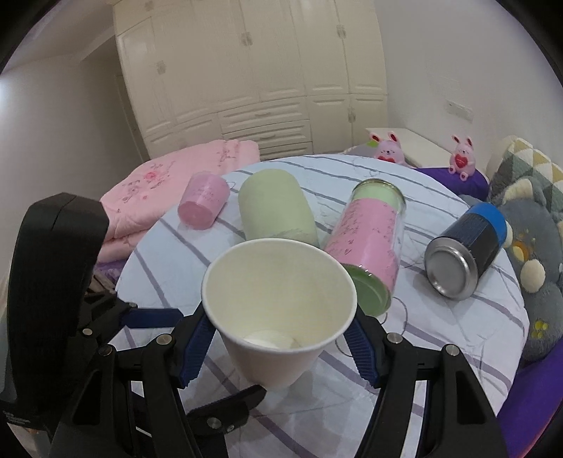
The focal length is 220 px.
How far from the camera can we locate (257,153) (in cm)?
135.2

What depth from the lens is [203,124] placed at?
1.74 m

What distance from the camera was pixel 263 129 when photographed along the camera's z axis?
1816 mm

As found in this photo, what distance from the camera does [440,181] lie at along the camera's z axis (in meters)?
0.59

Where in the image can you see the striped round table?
(458,338)

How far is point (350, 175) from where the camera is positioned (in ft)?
1.18

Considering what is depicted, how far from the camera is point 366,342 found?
7.3 cm

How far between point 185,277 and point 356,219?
19.4 centimetres

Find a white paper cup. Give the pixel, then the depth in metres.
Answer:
(278,310), 0.136 metres

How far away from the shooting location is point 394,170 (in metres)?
0.36

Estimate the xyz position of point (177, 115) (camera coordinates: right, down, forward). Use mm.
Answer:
(-952, -1064, 1648)

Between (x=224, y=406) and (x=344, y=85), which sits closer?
(x=224, y=406)

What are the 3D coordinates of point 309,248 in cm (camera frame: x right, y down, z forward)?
(1.6, 1.1, 11.9)

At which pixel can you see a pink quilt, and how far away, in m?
[169, 187], 0.896 m

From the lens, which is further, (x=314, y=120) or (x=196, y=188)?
(x=314, y=120)

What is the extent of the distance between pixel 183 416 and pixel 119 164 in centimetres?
353.5

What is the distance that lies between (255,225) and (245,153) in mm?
1200

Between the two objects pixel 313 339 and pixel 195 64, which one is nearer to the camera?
pixel 313 339

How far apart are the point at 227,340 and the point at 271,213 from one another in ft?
0.45

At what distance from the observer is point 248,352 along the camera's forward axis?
3.04 inches
